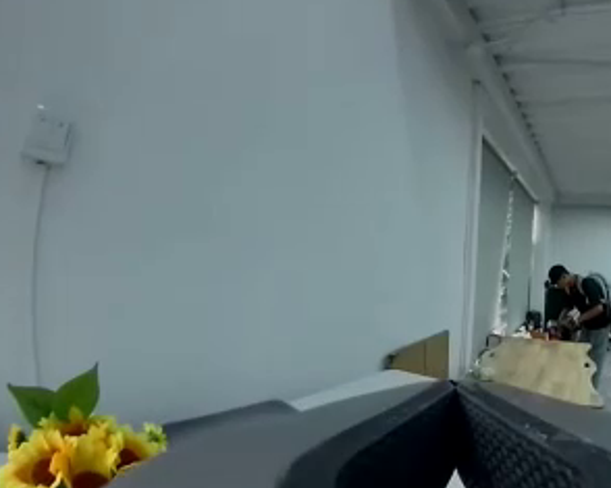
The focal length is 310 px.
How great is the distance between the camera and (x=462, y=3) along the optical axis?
131.7cm

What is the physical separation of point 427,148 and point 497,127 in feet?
4.757

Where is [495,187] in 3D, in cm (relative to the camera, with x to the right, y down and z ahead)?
(169.6, -53.1, 247.3)

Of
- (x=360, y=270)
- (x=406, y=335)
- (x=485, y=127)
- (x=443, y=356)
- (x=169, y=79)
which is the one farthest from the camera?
(x=485, y=127)

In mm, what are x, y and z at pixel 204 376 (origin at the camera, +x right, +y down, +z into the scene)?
(-245, 299, 749)

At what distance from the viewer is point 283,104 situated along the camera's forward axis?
0.855 m

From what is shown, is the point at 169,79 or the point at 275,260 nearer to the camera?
the point at 169,79

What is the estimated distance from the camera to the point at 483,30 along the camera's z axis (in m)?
1.499

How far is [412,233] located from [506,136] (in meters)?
1.926

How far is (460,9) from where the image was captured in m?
1.310

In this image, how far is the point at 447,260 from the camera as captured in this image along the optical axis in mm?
1541

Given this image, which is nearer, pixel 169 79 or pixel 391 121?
pixel 169 79

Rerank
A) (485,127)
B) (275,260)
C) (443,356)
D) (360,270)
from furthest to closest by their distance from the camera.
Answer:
(485,127), (443,356), (360,270), (275,260)

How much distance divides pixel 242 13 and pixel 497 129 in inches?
93.15

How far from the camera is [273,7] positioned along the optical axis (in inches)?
31.14

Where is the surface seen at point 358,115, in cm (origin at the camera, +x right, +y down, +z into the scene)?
(16.0, -44.7, 104.6)

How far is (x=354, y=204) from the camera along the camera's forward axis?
106.0 cm

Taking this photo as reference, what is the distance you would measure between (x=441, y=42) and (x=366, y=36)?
695 millimetres

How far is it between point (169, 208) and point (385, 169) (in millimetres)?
770

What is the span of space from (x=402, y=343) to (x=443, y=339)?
0.385 m

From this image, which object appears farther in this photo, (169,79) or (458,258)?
(458,258)

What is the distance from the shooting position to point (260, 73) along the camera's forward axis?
80.3 centimetres

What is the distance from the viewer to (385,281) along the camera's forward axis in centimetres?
118.6
